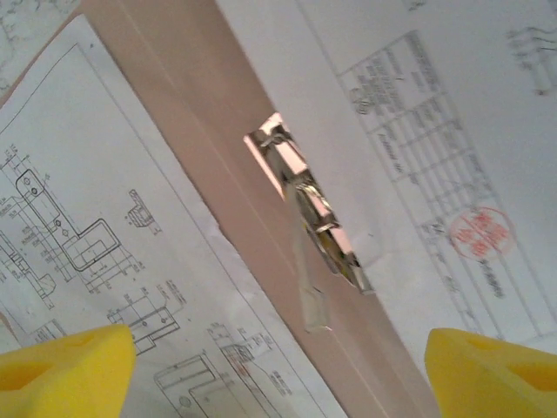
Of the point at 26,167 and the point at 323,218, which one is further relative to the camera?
the point at 26,167

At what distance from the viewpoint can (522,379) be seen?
0.217 ft

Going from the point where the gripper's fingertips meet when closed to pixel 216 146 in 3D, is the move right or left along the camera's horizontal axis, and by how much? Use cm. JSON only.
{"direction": "left", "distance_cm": 3.2}

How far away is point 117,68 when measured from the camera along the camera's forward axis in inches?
6.98

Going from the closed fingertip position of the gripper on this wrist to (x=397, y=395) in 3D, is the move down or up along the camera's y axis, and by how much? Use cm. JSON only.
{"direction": "down", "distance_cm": 6.4}

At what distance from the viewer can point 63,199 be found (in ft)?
0.698

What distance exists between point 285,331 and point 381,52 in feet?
0.484

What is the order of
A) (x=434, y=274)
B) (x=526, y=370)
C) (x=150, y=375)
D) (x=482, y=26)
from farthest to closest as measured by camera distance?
(x=150, y=375) > (x=434, y=274) > (x=482, y=26) > (x=526, y=370)

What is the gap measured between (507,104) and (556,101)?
0.016 meters

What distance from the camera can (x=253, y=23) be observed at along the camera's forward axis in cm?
15.1

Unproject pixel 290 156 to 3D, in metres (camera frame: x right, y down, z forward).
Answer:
(0.006, -0.026, 0.163)

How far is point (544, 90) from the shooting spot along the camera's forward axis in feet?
0.423

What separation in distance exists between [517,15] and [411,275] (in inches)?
4.41

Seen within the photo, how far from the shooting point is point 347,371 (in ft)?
0.617

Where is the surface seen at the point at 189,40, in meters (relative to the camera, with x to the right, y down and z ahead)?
(-0.042, -0.082, 0.162)

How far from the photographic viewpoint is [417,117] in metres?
0.143

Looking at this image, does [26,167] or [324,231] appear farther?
[26,167]

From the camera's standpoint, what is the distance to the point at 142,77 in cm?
17.5

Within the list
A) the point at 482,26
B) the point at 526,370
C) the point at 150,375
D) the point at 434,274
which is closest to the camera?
the point at 526,370

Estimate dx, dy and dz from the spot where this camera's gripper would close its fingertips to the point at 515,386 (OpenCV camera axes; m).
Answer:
(0.043, -0.004, -0.031)

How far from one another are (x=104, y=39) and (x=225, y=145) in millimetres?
85

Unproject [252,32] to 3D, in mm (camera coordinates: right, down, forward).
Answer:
(-11, -80, 152)

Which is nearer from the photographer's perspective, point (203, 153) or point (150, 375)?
point (203, 153)

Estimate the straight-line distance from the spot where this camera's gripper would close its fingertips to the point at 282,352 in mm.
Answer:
113

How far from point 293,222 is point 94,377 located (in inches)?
4.42

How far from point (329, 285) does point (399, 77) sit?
0.103m

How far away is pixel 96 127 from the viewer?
0.191 m
